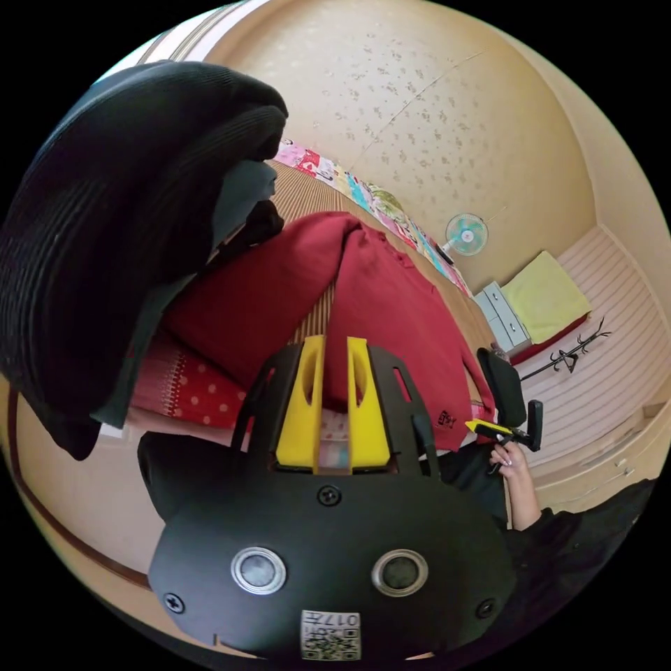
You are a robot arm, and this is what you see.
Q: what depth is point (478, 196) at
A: Looks like 2.261 m.
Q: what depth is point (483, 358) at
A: Looks like 1.204 m.
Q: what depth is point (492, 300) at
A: Looks like 3.562 m.
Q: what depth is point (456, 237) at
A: Looks like 2.480 m.
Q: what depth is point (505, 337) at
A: Looks like 3.210 m.
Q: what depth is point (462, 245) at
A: Looks like 2.498 m.
